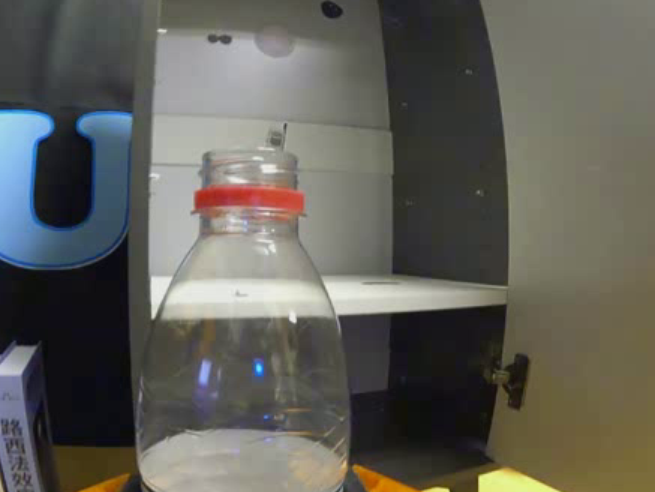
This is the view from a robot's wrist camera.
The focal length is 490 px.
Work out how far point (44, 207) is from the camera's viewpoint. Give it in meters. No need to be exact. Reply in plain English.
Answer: Point (44, 207) has a depth from the camera of 0.65 m.
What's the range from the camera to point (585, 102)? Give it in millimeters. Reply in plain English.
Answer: In this image, the depth of point (585, 102) is roughly 357 mm.
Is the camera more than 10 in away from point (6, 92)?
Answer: yes
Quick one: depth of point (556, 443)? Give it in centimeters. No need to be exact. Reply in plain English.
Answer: Point (556, 443) sits 37 cm from the camera.
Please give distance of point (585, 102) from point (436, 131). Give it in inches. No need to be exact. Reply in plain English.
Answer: The distance from point (585, 102) to point (436, 131) is 10 in.
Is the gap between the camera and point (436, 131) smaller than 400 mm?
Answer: no
